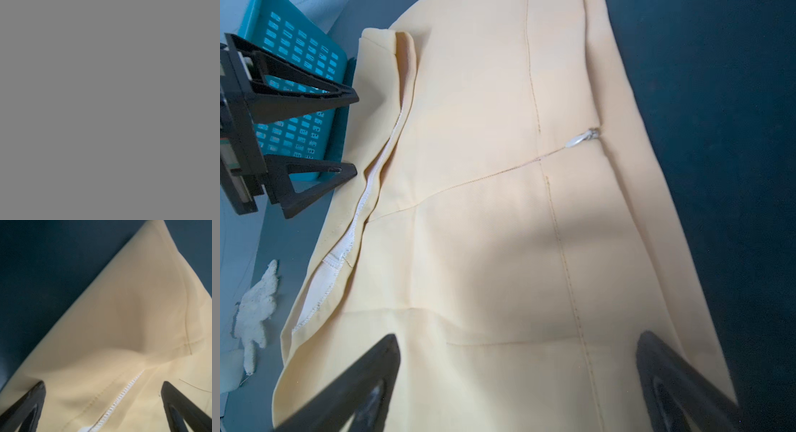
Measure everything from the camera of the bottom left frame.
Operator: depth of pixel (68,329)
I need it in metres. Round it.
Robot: 0.10
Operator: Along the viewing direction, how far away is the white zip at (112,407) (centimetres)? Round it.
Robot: 13
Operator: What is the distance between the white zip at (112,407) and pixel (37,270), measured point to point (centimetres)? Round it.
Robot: 14
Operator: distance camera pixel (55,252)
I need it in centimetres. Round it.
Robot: 9
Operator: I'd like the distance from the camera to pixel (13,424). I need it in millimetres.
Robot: 63
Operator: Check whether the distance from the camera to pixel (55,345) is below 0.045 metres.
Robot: no
